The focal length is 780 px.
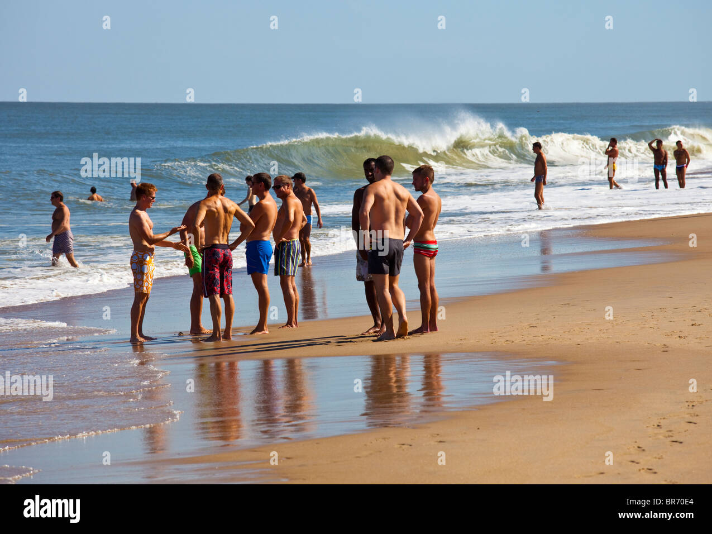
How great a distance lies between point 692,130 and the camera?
49.7m

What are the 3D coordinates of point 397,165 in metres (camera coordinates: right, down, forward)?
(2.11, -5.11, 39.52)

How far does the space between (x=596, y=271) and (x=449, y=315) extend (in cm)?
314

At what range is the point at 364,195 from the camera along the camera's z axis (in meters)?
6.93

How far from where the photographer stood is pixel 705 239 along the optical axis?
12.8 meters

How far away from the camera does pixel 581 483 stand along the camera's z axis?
11.2 ft

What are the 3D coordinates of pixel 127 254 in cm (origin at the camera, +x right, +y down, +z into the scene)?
(-420, -22, 1438)

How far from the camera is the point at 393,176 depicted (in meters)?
36.4

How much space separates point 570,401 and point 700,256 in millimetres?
7281

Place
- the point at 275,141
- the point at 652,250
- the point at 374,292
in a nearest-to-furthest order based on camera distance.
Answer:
the point at 374,292
the point at 652,250
the point at 275,141

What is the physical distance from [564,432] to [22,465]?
286 centimetres

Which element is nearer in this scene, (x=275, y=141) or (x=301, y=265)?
(x=301, y=265)

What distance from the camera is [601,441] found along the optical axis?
153 inches

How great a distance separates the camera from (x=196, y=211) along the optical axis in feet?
25.3

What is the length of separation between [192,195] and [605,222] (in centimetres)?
1535

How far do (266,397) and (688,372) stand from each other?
2756 millimetres

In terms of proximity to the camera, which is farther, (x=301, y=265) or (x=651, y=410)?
(x=301, y=265)

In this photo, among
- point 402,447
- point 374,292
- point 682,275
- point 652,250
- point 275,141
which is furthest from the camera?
point 275,141

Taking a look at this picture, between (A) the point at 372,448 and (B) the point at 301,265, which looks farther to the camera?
(B) the point at 301,265

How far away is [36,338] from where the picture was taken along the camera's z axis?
7.93 meters

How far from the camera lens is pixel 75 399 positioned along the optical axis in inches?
220

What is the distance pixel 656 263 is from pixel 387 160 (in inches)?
211

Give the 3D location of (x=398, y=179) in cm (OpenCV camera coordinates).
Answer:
(186, -378, 3393)
